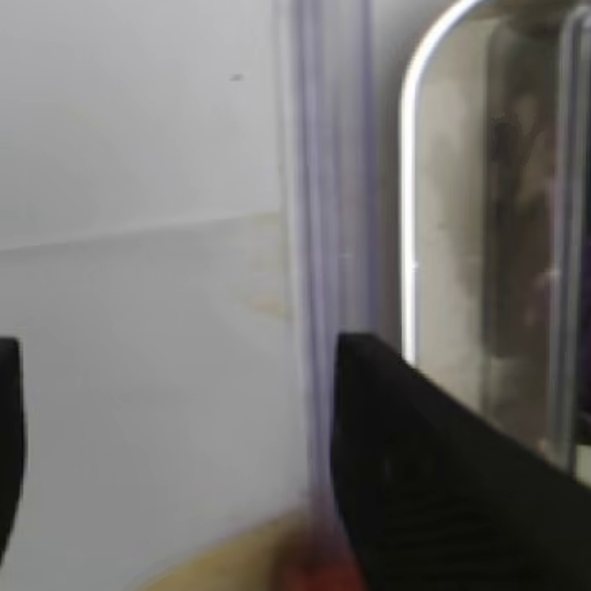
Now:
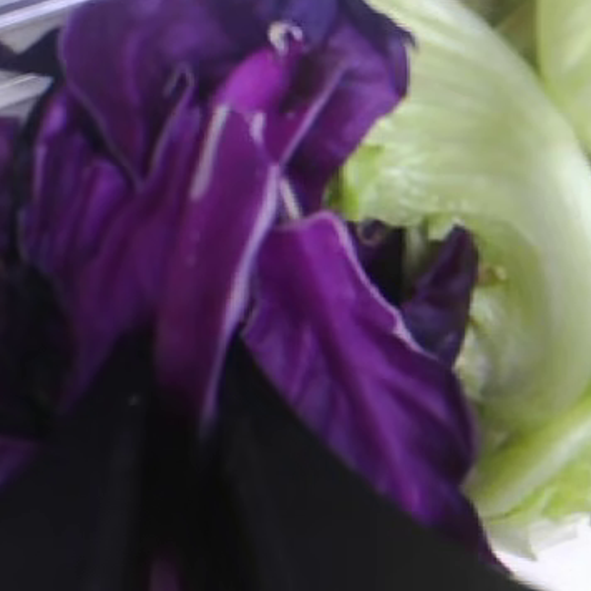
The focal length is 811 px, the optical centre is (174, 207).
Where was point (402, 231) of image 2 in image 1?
out of view
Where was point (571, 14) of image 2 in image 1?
out of view
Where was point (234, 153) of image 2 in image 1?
out of view
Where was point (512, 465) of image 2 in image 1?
out of view
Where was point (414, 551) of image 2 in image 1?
on the gripper
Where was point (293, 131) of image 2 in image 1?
out of view
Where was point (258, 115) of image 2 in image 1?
out of view
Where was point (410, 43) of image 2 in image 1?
out of view
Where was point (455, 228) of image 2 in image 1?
out of view
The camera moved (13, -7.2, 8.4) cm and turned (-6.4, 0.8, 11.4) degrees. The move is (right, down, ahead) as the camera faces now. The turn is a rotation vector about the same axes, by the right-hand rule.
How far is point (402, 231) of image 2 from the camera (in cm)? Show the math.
Same point in image 1: out of view, so can't triangulate
Depth ~ 12.7 cm
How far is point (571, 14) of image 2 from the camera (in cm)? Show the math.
Same point in image 1: out of view, so can't triangulate
Depth ~ 10.0 cm
